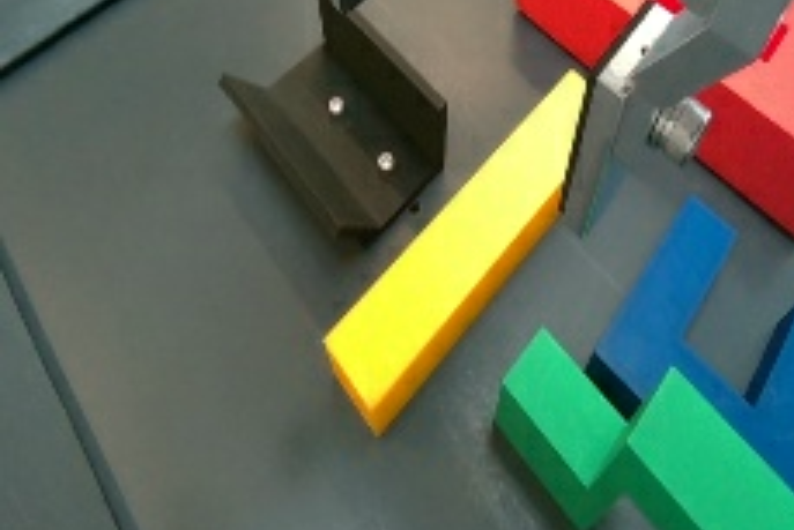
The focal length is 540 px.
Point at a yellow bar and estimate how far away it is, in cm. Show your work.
Position in the image: (403, 323)
Endpoints: (435, 219), (505, 276)
Apparent span = sqrt((505 - 435)^2 + (276 - 219)^2) = 90 px
True span ≈ 4.7 cm
Depth = focal length * true span / apparent span = 540 * 4.7 / 90 = 28.2 cm
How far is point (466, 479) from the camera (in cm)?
27.4
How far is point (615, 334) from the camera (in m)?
0.276
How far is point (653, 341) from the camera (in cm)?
27.4
